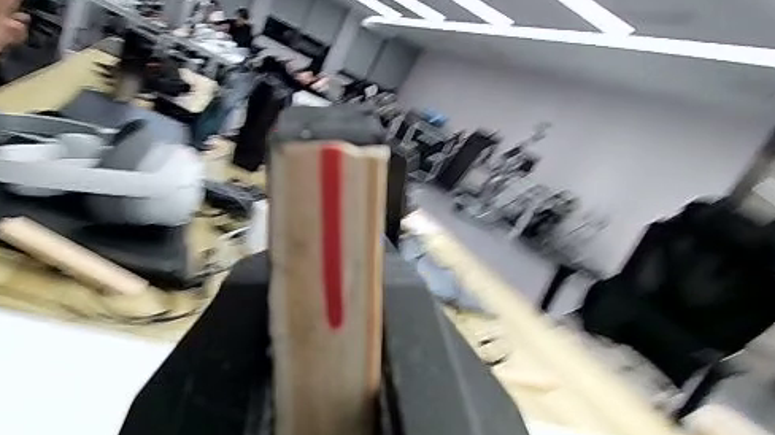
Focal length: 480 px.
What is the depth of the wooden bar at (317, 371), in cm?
5.8
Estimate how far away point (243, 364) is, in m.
0.06
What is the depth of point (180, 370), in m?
0.06
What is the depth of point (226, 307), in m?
0.07
